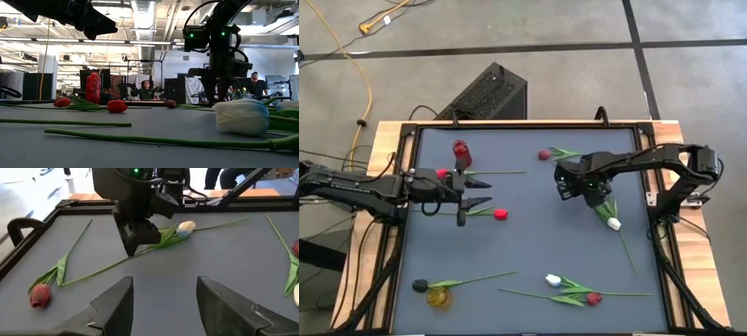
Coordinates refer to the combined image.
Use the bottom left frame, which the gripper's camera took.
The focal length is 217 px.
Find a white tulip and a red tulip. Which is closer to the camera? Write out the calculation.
White tulip: pixel (185, 227), depth: about 52.8 cm
Red tulip: pixel (39, 293), depth: about 37.9 cm
Depths: 37.9 < 52.8
Answer: red tulip
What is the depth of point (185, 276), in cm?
42.7
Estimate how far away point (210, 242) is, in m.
0.518
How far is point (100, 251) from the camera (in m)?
0.514
